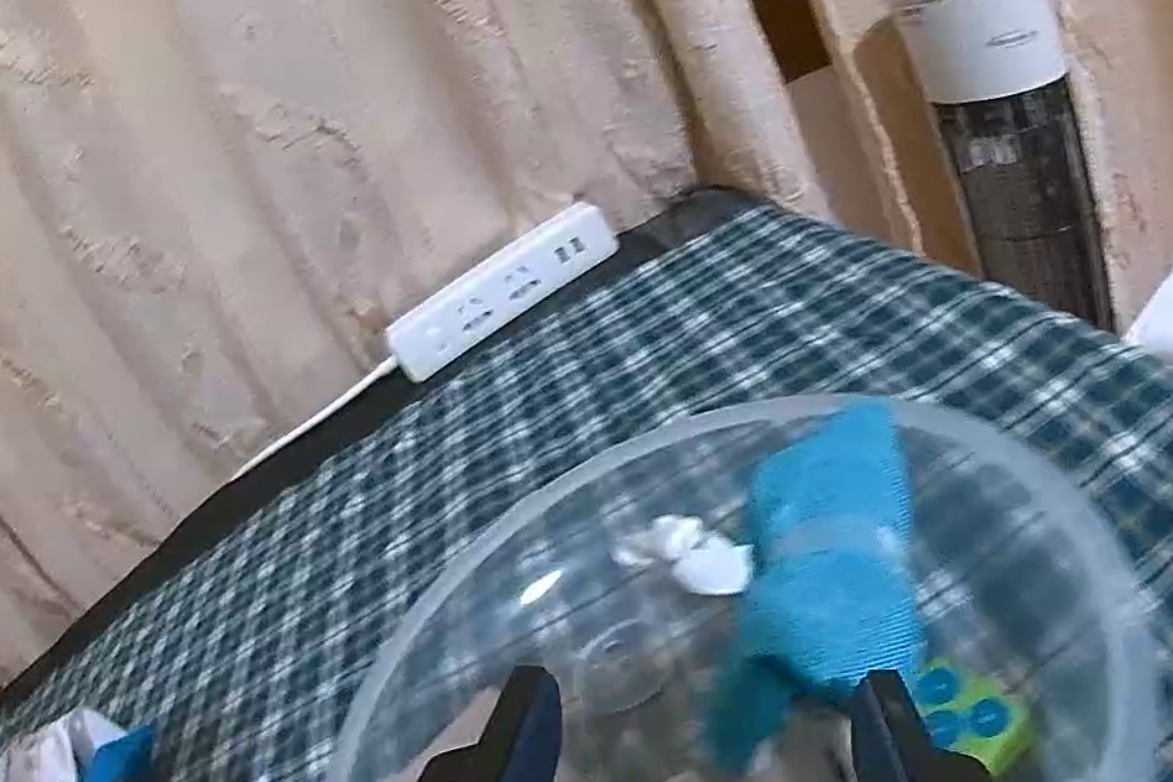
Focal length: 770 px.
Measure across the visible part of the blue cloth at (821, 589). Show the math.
Real size ≈ 3.8 cm
Endpoints: (753, 577), (916, 607)
Size in the image = sqrt((916 - 753)^2 + (607 - 577)^2) = 166 px
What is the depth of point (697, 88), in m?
0.497
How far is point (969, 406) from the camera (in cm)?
25.7
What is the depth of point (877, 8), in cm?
49.8
